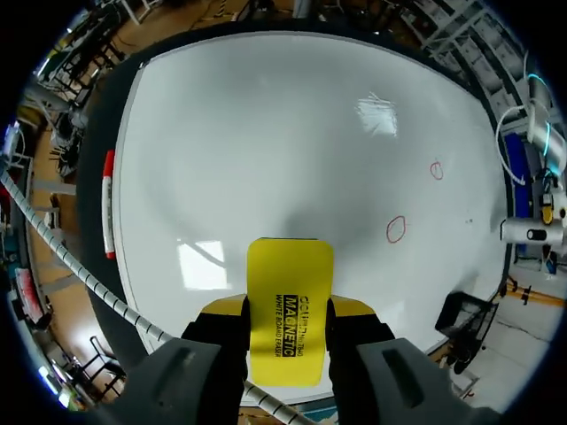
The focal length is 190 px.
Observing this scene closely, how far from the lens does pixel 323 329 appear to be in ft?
0.287

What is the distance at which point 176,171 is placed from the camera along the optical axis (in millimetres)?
173

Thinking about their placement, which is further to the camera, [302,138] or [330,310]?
[302,138]

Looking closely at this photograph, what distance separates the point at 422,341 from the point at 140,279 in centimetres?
44.4

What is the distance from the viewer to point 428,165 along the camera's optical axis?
20.6 centimetres

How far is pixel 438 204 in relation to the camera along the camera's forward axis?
20.8 centimetres

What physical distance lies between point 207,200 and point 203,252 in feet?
0.176

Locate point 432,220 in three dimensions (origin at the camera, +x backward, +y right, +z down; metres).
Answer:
(-0.206, 0.205, 0.006)

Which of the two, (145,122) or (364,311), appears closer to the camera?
(364,311)

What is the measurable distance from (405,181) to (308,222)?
0.138 m

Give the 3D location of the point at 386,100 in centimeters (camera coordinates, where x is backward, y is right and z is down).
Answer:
(-20.0, 14.0, -16.5)

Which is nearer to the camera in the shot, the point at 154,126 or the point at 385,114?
the point at 154,126

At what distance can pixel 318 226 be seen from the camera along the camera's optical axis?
7.42 inches

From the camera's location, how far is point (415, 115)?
8.08 inches

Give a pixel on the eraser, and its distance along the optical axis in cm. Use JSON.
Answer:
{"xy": [289, 310], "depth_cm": 8.8}

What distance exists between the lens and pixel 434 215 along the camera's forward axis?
0.207 metres

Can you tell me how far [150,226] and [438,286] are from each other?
41.1 cm

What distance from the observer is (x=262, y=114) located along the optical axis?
18.3 cm
